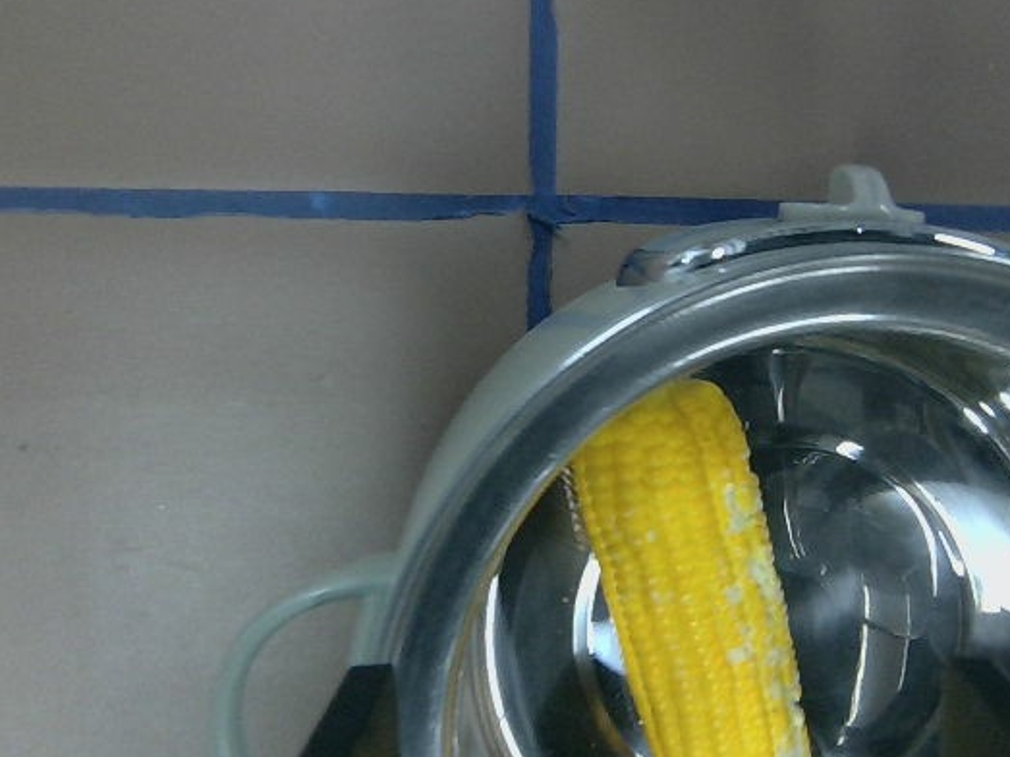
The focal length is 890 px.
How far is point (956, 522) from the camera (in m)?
0.312
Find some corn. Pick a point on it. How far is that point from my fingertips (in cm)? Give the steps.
Where the fingertips would meet: at (661, 681), depth ≈ 16.0 cm
Corn: at (671, 506), depth ≈ 25.0 cm
Forward = object depth − fingertip depth = 25.0 − 16.0 = 9.0 cm
Right of the fingertips ≈ 0.9 cm
Down from the fingertips ≈ -1.6 cm
Total distance = √(forward² + right² + down²) = √(9.0² + 0.9² + (-1.6)²) = 9.2 cm
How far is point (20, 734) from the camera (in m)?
0.336
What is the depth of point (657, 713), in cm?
26.4
